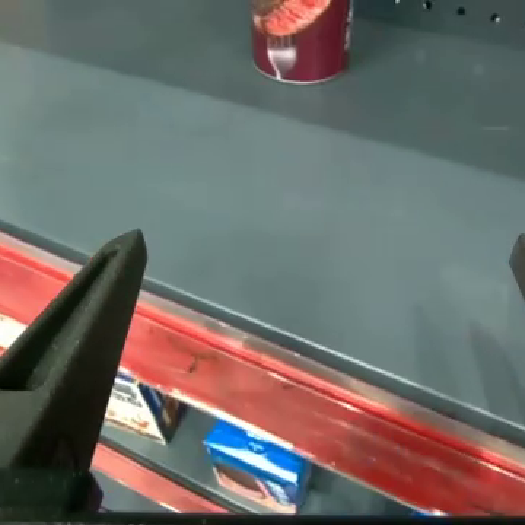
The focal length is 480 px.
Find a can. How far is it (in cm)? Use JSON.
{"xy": [302, 28], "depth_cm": 25.9}
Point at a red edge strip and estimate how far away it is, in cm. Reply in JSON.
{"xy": [448, 476], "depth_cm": 15.4}
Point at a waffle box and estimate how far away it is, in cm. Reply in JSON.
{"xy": [260, 468], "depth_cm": 40.9}
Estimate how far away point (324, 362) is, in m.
0.163
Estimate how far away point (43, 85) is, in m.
0.265
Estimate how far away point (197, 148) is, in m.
0.233
